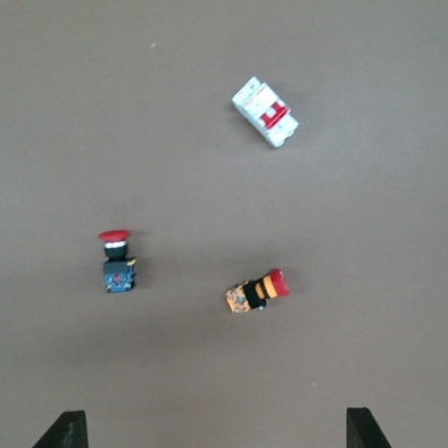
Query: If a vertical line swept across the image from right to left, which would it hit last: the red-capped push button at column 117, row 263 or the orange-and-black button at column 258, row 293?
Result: The red-capped push button.
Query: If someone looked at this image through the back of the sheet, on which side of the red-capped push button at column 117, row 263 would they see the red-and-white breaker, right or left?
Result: Left.
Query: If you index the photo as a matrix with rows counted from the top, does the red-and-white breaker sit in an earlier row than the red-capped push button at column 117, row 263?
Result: Yes.
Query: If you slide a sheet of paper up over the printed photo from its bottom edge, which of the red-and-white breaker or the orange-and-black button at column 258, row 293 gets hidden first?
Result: The orange-and-black button.
